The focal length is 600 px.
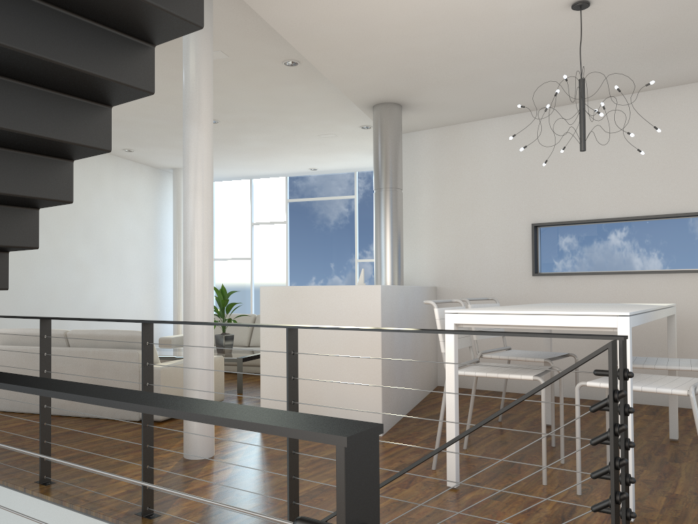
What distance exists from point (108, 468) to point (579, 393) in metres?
2.11

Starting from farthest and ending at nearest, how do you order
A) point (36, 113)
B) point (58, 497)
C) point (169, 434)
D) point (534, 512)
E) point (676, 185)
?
point (676, 185), point (169, 434), point (58, 497), point (534, 512), point (36, 113)

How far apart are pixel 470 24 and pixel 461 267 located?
2263 millimetres

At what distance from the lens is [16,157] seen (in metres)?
2.17

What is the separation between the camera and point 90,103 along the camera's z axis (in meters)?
2.15

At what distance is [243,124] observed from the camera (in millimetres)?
5757

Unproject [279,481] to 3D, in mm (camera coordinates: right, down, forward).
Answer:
(-296, 870, 2586)

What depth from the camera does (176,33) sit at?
1.98 metres

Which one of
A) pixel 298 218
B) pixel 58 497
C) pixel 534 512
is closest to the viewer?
pixel 534 512

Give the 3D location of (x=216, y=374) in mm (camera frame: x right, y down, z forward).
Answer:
(-954, 698, 4350)

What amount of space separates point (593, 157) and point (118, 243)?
522cm

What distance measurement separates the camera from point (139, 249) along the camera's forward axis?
7.42 m

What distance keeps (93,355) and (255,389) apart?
1.49 m

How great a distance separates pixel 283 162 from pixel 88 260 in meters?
2.52

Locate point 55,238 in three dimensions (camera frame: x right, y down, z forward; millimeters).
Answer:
(-2991, -401, 6159)

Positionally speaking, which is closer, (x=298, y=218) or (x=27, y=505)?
(x=27, y=505)

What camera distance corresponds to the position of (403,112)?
15.5ft

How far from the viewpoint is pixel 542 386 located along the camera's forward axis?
49.8 inches

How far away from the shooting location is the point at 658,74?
3914 mm

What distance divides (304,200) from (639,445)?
233 inches

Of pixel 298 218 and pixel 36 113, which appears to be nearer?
pixel 36 113

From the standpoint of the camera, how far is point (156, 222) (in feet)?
25.4

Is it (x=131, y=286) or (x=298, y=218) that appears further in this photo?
(x=298, y=218)
